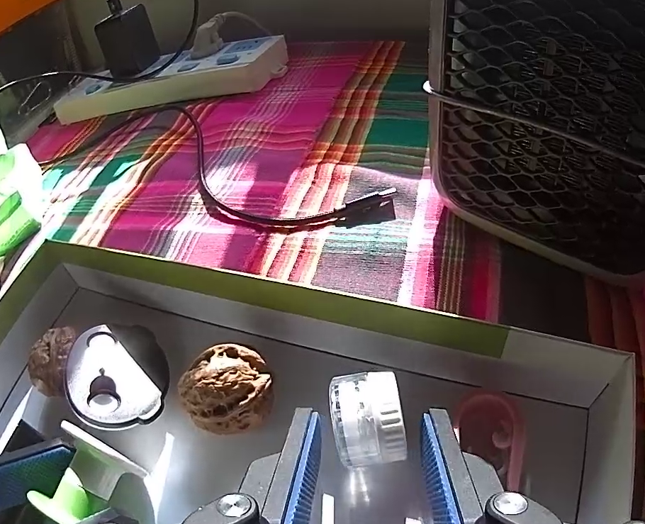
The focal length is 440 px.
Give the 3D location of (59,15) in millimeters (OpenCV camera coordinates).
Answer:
(-385, -364, 470)

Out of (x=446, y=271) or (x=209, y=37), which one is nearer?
(x=446, y=271)

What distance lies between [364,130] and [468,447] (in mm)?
203

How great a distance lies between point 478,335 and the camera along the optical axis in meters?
0.113

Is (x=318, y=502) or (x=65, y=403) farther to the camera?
(x=65, y=403)

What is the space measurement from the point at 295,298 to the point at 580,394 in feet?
0.310

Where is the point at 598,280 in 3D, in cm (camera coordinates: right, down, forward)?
(11.2, 0.5, 15.3)

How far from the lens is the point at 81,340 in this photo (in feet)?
0.482

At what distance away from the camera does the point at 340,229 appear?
19.6cm

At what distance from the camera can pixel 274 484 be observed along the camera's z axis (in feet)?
0.273

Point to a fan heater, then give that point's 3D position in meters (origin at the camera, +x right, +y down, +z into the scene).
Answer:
(582,99), at (0.077, -0.052, 0.110)

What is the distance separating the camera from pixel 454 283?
16.3cm

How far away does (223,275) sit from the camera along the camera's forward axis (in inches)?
5.53

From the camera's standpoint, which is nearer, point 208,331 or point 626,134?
point 626,134

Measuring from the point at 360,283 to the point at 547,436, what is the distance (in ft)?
0.299

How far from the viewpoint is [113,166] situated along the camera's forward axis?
287 mm

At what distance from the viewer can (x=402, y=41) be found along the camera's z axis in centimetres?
37.6

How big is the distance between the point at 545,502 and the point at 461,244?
0.107 meters
